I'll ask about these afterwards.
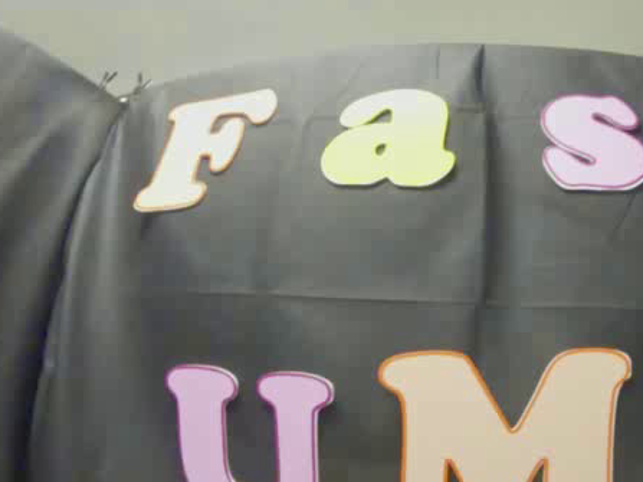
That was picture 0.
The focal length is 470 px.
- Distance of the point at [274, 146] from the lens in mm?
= 889
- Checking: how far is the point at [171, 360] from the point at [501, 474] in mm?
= 566
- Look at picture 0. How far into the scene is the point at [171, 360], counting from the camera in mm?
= 755
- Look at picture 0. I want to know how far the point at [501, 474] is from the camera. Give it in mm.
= 538
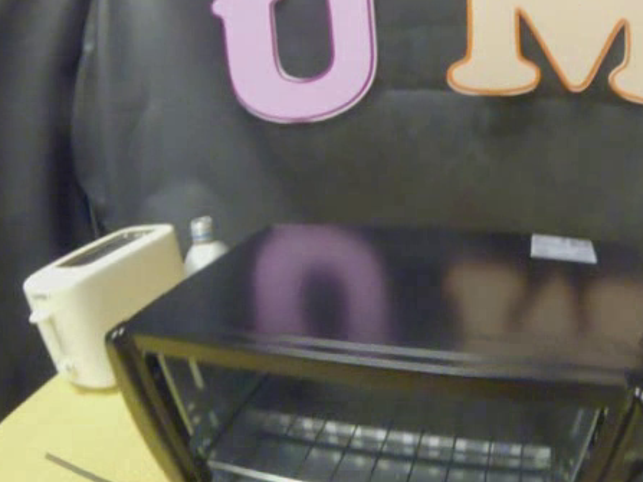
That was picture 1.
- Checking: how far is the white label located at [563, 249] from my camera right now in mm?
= 317
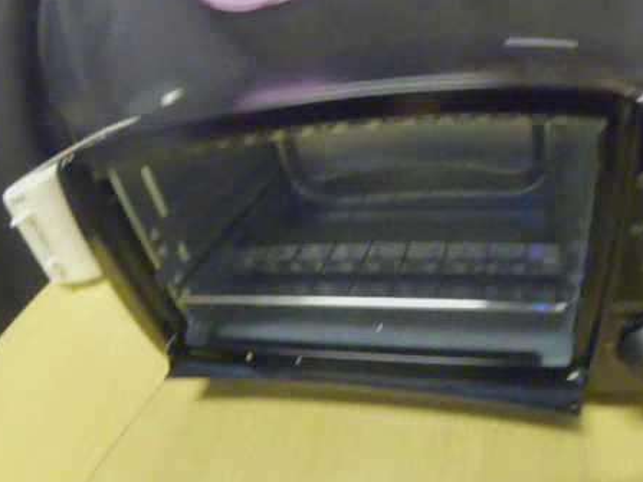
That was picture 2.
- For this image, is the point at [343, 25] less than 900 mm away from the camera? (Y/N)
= Y
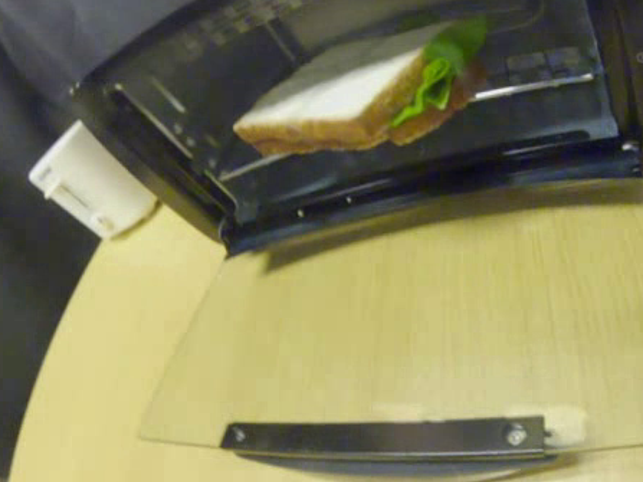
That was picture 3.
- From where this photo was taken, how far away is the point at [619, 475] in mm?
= 129
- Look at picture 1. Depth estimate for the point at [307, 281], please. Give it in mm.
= 301
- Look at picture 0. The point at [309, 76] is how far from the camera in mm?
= 963
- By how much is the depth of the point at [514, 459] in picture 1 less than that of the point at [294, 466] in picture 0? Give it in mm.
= 346
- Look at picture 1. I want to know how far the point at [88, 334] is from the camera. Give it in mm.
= 499
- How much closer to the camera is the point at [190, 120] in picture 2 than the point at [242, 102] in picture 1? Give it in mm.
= 520
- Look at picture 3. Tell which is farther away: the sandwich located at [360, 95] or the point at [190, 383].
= point at [190, 383]
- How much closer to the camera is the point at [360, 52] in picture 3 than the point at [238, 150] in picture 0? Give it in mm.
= 654
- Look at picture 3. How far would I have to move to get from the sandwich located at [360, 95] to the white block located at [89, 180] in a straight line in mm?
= 420
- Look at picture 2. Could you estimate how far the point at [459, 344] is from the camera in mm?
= 255
